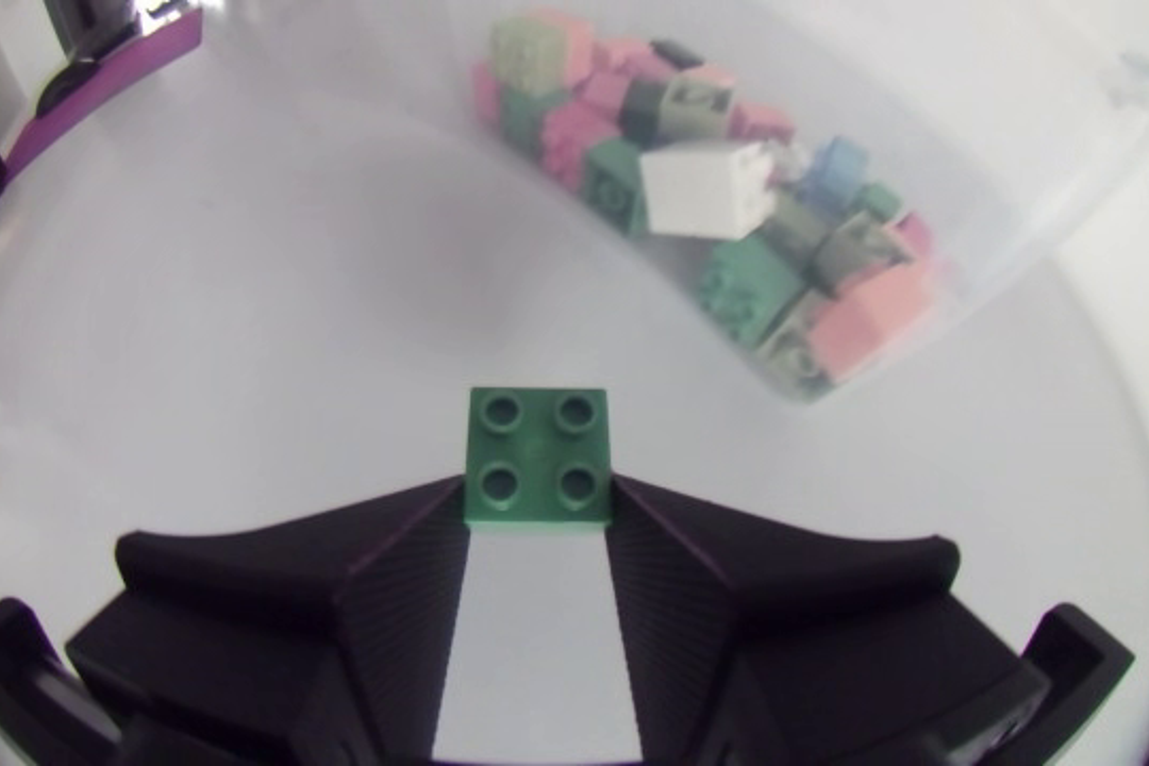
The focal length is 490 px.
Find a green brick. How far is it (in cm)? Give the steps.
Position in the image: (537, 452)
Edge pixels: (467, 455), (609, 455)
Apparent size = 609 − 467 = 142 px
True size ≈ 3.0 cm
Distance from the camera = focal length × true size ÷ apparent size = 490 × 3.0 ÷ 142 = 10.4 cm
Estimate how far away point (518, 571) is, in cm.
13.6
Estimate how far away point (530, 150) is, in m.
0.213
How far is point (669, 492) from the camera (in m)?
0.083
